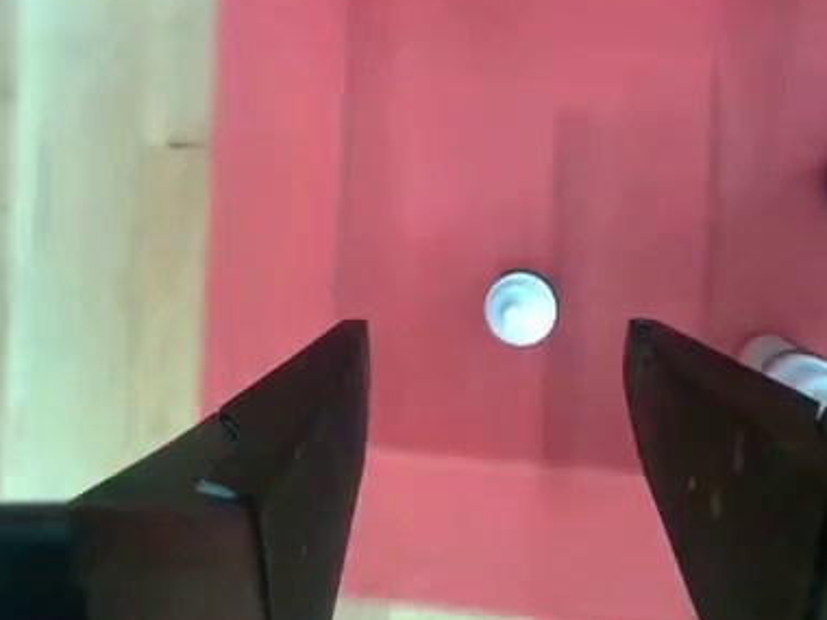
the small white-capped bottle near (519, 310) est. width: 2.0 cm
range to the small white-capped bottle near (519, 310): 19.6 cm
